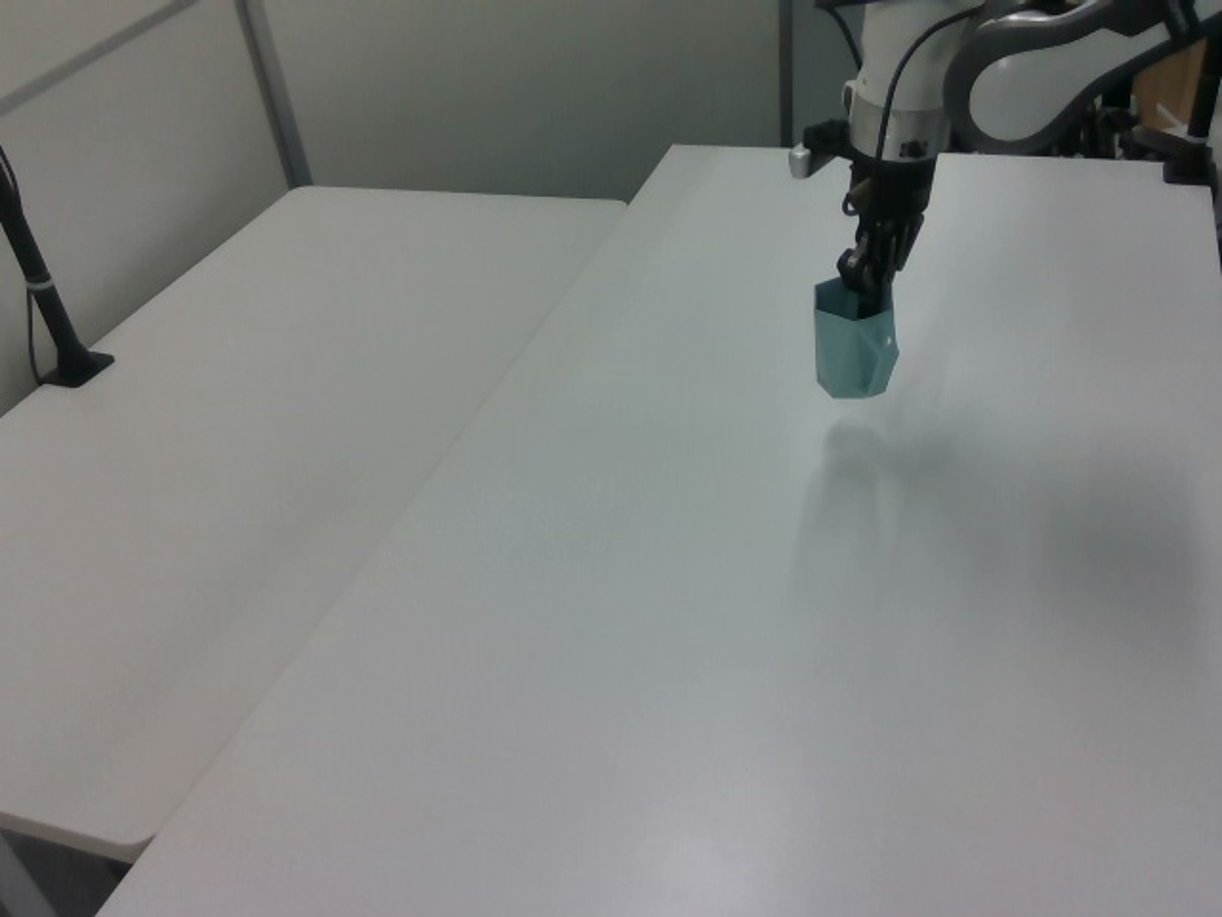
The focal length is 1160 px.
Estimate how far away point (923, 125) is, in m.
1.004
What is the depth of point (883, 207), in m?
1.065
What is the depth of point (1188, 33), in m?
0.835
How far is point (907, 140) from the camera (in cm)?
101.2
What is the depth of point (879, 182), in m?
1.053
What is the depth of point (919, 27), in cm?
94.9
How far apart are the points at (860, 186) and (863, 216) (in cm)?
2.9
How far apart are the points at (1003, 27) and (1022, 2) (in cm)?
5.3
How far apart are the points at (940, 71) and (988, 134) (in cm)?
10.9
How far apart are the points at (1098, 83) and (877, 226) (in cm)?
25.2
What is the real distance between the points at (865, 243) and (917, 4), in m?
0.222
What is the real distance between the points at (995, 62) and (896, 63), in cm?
11.7
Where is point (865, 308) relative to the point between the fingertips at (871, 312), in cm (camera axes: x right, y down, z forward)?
-0.9, -0.2, -1.6
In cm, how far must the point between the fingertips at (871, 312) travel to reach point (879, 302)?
2.4
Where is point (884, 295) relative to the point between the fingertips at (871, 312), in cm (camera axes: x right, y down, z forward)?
0.9, -1.5, -1.7
